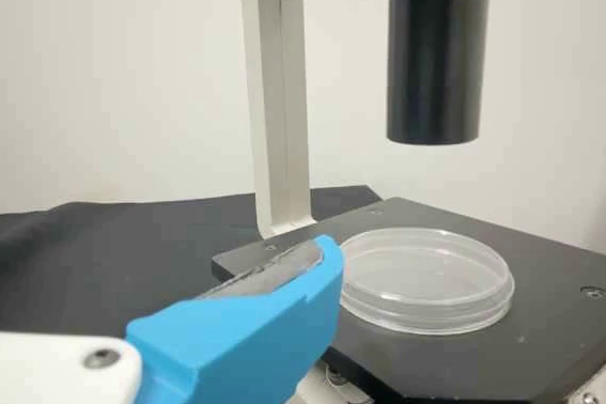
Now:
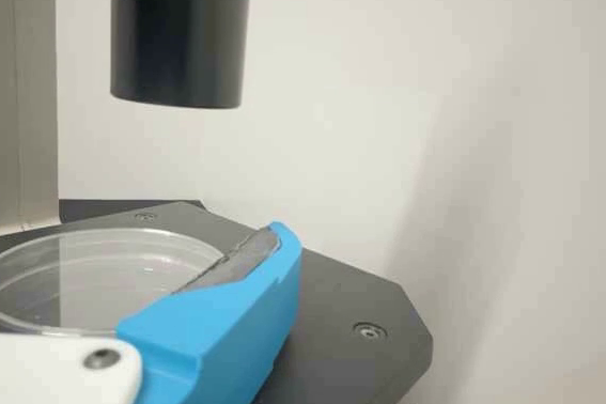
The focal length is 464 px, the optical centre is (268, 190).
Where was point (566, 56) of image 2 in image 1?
out of view
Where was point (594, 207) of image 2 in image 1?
out of view
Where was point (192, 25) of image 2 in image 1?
[445, 92]
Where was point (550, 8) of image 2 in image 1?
out of view
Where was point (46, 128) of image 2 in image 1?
[301, 162]
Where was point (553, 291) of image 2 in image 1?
out of view
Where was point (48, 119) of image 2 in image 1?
[303, 155]
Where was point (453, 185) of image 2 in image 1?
out of view
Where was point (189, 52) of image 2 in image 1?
[442, 108]
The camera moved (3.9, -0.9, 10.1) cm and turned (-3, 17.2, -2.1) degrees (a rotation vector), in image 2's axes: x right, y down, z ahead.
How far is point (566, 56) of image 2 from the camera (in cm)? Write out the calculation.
Same point in image 1: out of view, so can't triangulate
Depth by eye ≈ 24.7 cm
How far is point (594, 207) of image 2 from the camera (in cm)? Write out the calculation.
Same point in image 1: out of view, so can't triangulate
Depth by eye ≈ 23.4 cm
